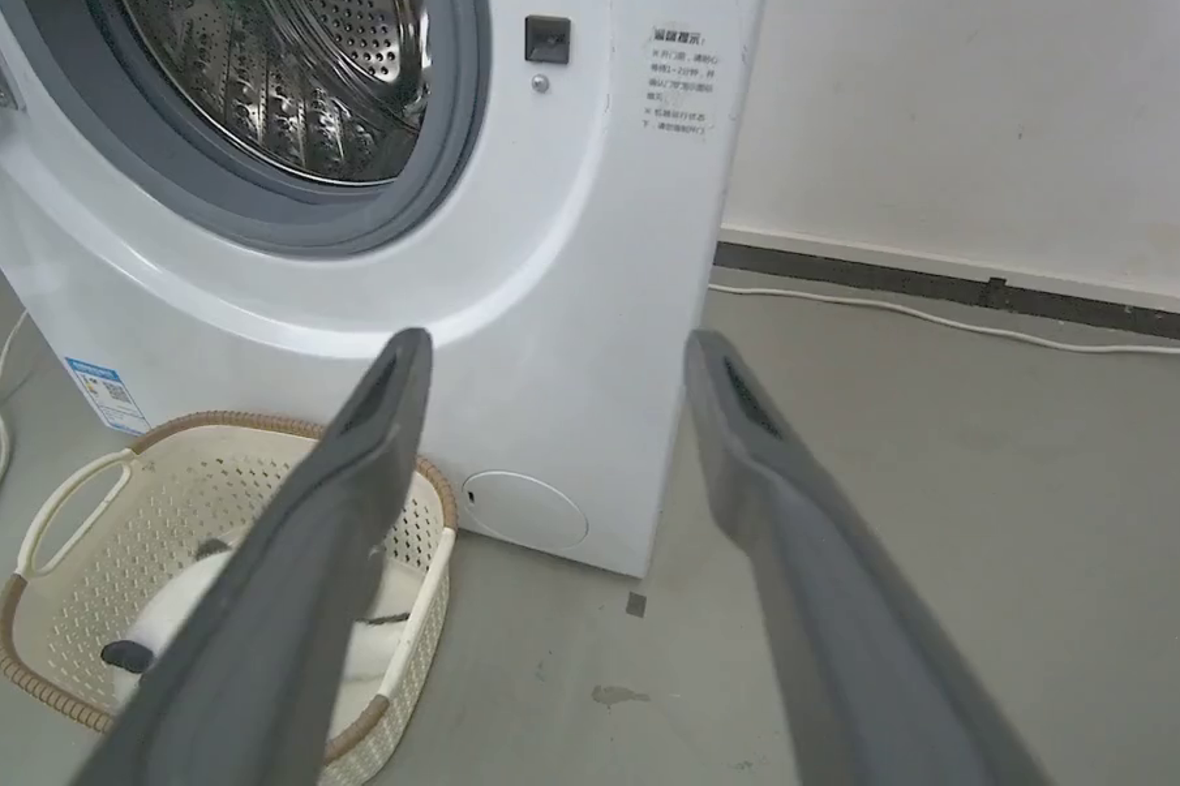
In the real world, how wide is the printed label @ x=683, y=64?
3.3 cm or so.
